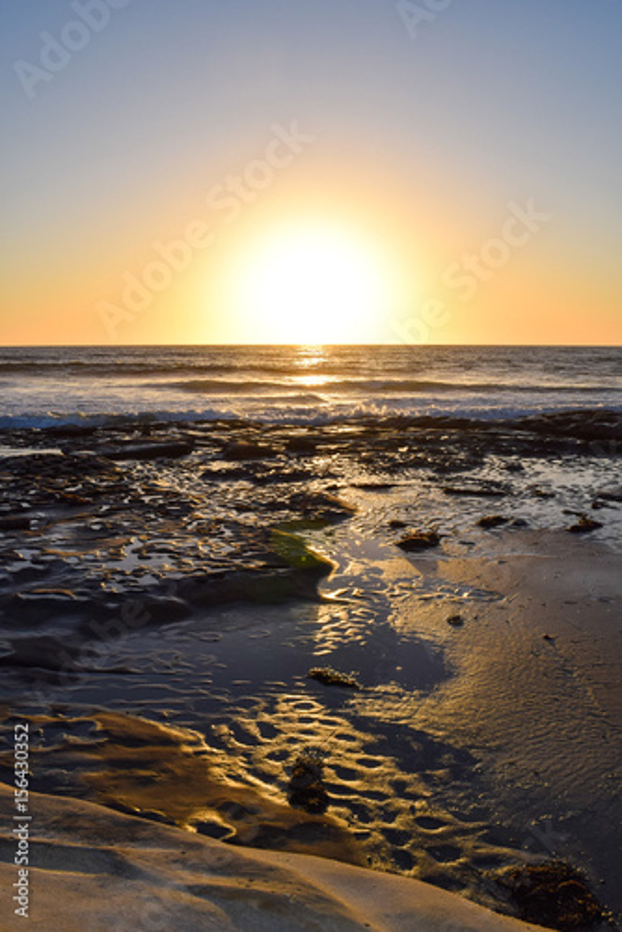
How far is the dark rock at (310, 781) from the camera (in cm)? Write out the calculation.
Endpoints: (307, 749), (315, 814)
True span ~ 32.7 cm
Span in the image = sqrt((315 - 307)**2 + (814 - 749)**2) = 65 px
Focal length ~ 630 px
Depth = focal length * true span / span in the image = 630 * 32.7 / 65 = 316.9 cm
